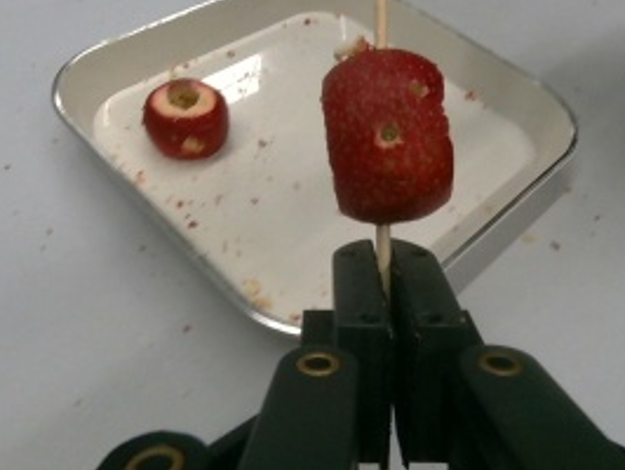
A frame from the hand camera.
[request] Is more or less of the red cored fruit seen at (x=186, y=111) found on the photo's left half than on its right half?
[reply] More
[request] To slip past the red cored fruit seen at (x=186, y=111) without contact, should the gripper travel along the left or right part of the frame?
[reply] Right
